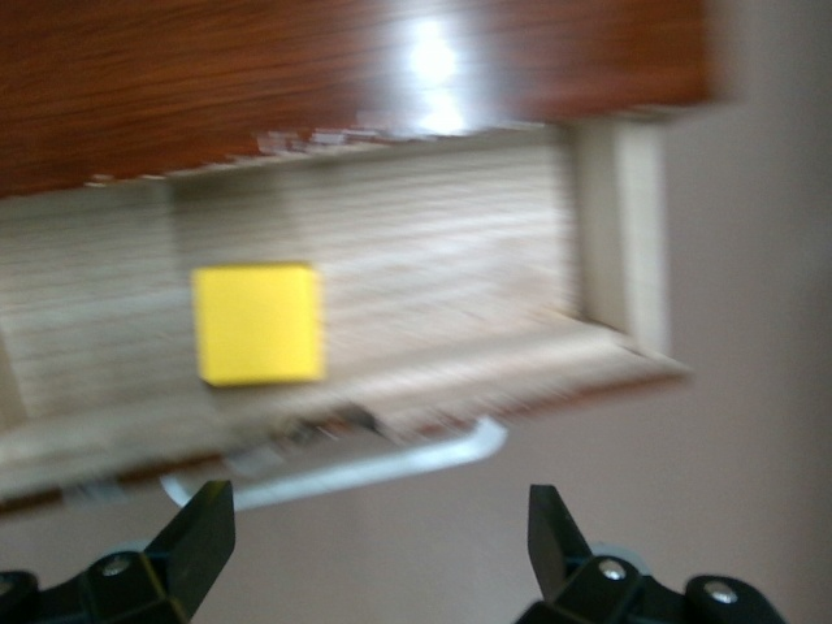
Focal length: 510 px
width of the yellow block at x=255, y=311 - 49 mm
